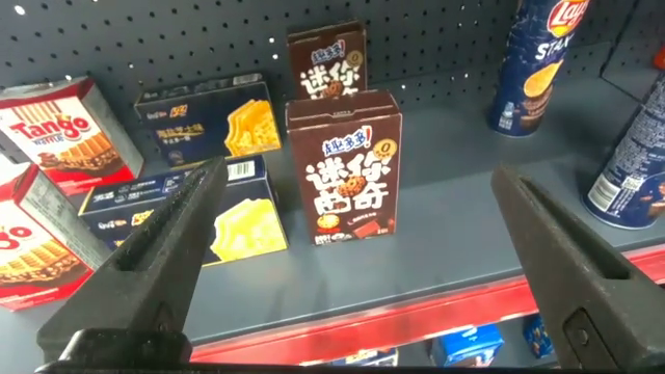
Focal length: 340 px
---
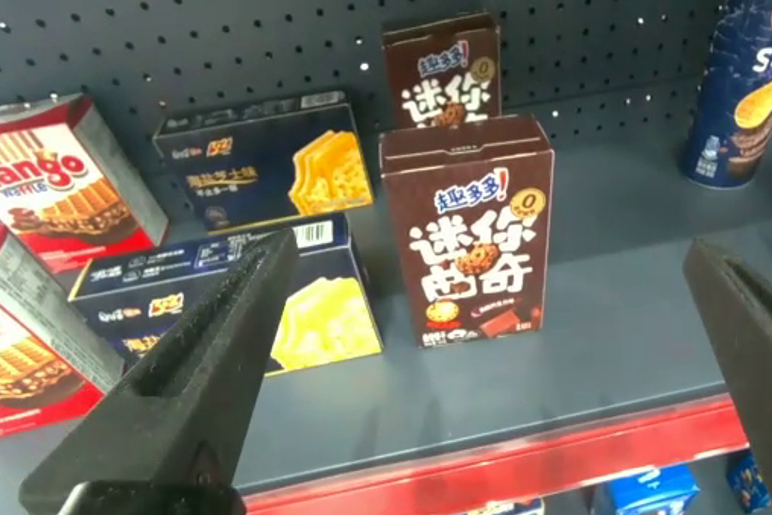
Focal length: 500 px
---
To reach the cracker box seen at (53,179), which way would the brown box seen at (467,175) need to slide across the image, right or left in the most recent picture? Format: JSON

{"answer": "left"}

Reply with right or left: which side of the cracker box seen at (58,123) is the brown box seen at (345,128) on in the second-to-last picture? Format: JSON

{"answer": "right"}

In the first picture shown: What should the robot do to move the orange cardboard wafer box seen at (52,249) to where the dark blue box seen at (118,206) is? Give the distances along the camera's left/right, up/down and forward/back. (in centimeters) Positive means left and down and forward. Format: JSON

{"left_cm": -7.4, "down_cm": -4.1, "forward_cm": -2.0}

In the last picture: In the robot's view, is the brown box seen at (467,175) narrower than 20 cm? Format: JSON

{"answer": true}

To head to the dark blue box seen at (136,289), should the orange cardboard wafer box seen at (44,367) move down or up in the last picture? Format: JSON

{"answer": "up"}

